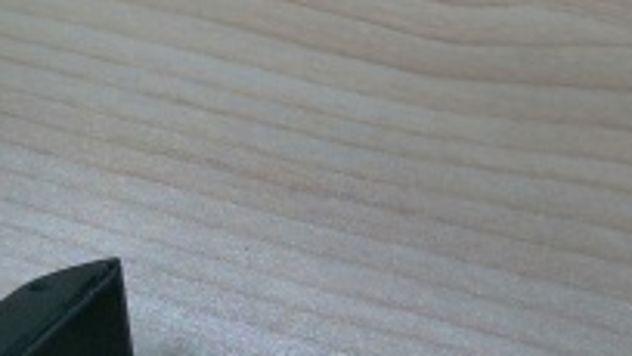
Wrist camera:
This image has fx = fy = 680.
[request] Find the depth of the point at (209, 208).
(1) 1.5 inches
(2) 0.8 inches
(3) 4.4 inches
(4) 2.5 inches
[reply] (3) 4.4 inches
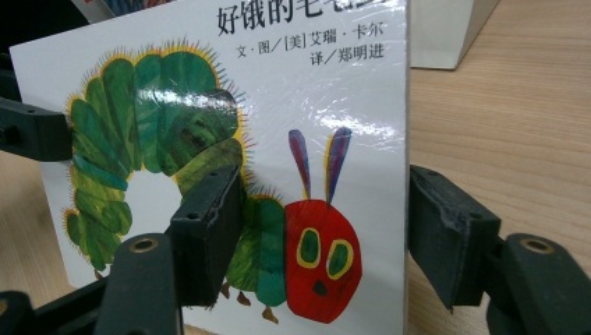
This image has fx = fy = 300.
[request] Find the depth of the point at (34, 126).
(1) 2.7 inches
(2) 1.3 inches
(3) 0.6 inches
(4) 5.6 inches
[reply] (4) 5.6 inches
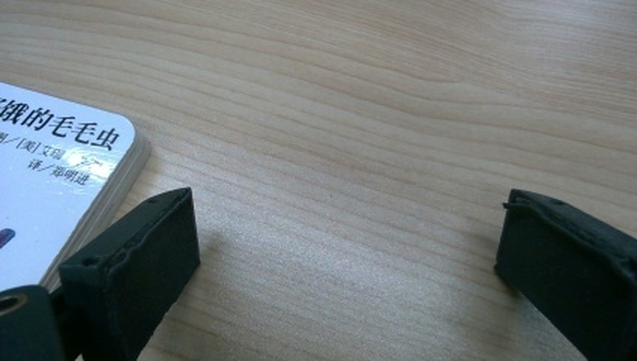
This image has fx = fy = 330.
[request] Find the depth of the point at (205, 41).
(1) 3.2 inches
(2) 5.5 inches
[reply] (2) 5.5 inches
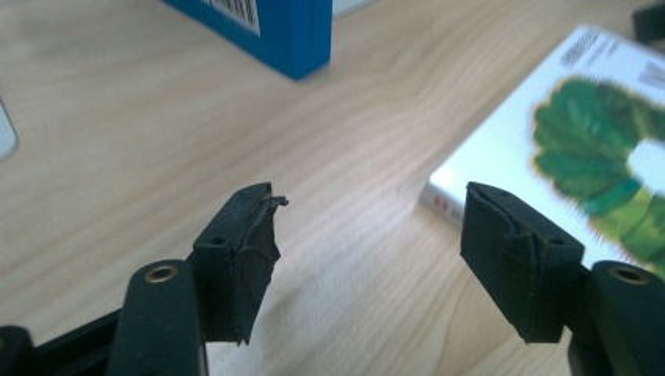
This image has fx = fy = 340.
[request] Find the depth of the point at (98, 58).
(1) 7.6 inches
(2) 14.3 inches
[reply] (1) 7.6 inches
